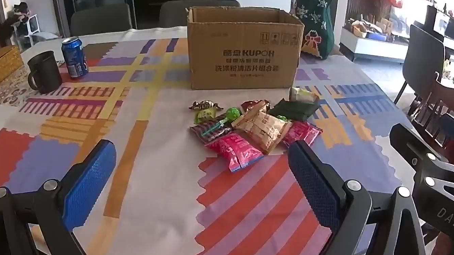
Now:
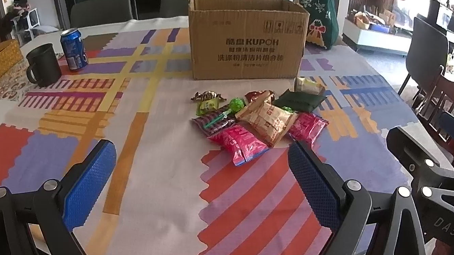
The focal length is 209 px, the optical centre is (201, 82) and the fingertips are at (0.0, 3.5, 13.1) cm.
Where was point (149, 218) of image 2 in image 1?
[149, 222]
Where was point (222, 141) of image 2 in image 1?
[218, 148]
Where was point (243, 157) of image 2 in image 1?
[239, 164]
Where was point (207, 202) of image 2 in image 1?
[204, 206]
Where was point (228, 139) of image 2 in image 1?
[224, 146]
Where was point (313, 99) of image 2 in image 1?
[307, 108]
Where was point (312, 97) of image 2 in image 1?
[307, 106]
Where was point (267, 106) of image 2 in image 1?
[262, 115]
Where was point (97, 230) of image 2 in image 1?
[97, 235]
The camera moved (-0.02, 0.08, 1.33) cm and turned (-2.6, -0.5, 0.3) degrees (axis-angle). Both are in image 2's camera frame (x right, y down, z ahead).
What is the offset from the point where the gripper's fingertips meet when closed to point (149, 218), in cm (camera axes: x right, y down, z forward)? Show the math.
Match in image 1: (149, 222)
Lens distortion: too large to triangulate
Depth by eye ≈ 20.2 cm
Right of the camera ≈ -6.1 cm
Down from the camera ≈ 16.1 cm
From the fingertips = (right, down, depth) - fingertips = (-6.1, 16.1, 20.2) - (0.0, 3.5, 13.1) = (-6.1, 12.6, 7.1) cm
Between the fingers? no
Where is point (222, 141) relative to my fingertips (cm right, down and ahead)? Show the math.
Match in image 1: (218, 148)
Lens distortion: small
Without the rotation = (218, 148) rotated by (2.6, 0.5, -0.3) degrees = (220, 138)
Shift in y = 138 - 141 = -3 px, too small to triangulate
Depth by eye ≈ 28.5 cm
Right of the camera ≈ 2.9 cm
Down from the camera ≈ 8.3 cm
From the fingertips = (right, down, depth) - fingertips = (2.9, 8.3, 28.5) - (0.0, 3.5, 13.1) = (2.9, 4.8, 15.4) cm
Between the fingers? no
